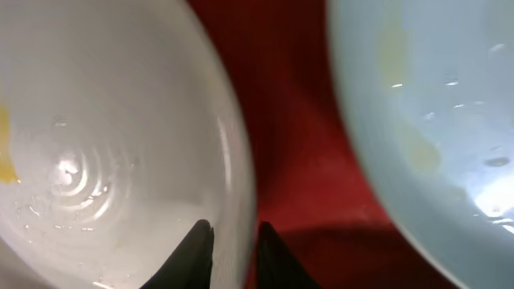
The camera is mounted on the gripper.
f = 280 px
[request] how far do the fingers have to go forward to get to the white plate at pixel (x=86, y=44)
(Unit: mm) Return JSON.
[reply] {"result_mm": 40}
[request] Does the white plate at pixel (x=86, y=44) lie on the left-hand or right-hand side of the gripper? Return JSON.
[reply] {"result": "left"}
[request] What's the image-vertical offset of the white plate at pixel (x=86, y=44) from the gripper's line in the wrist camera (mm)? Return JSON. Use signs: + is up.
[reply] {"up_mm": 56}
